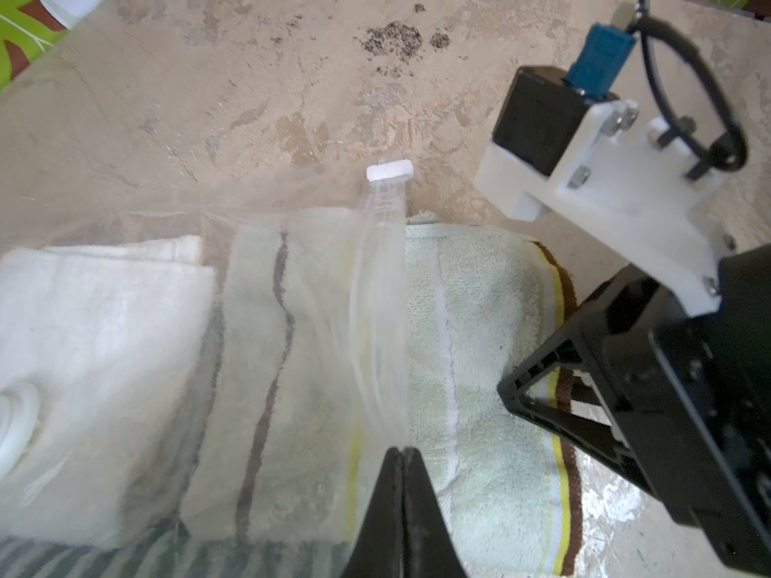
How far do I need to slide sideways to line up with the white cloth at pixel <92, 328>? Answer in mm.
182 to the left

The white cloth at pixel <92, 328>: how far in front of the fingers, along the direction the hand points? Answer in mm.
95

